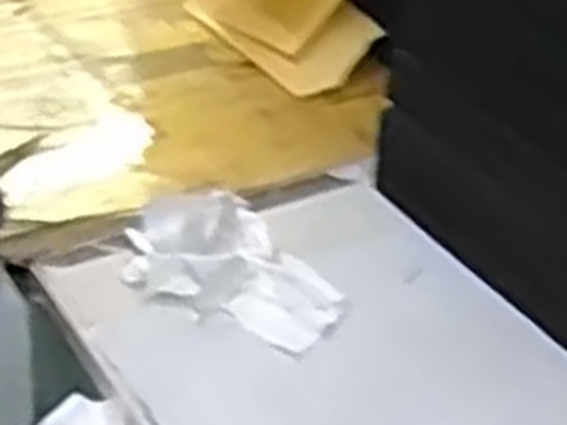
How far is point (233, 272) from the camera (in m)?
0.629
